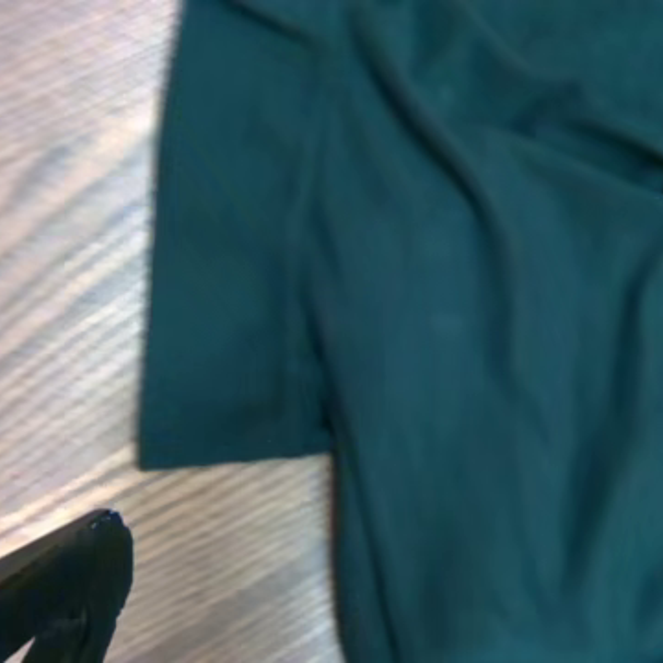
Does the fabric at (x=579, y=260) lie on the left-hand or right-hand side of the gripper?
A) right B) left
A)
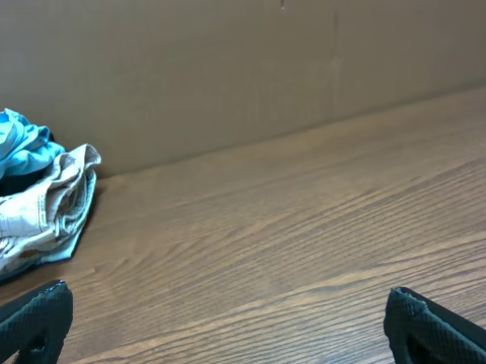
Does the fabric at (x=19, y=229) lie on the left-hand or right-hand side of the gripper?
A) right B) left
B)
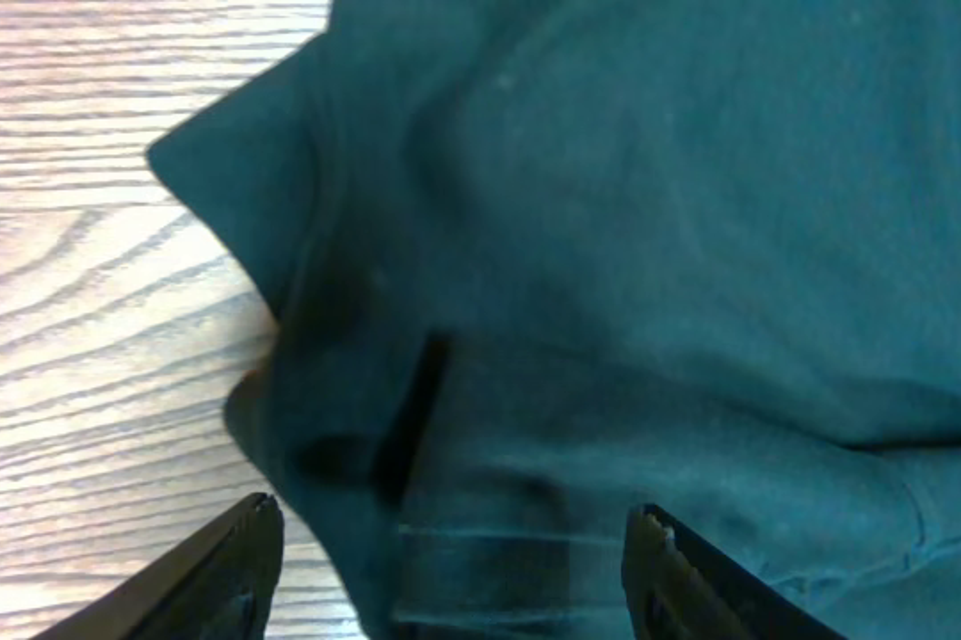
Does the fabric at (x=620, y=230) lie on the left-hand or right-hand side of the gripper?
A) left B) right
B)
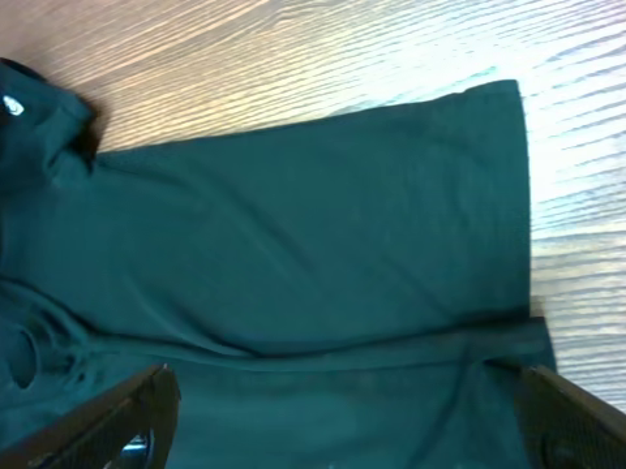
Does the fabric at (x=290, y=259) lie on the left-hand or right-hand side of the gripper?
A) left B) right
A)
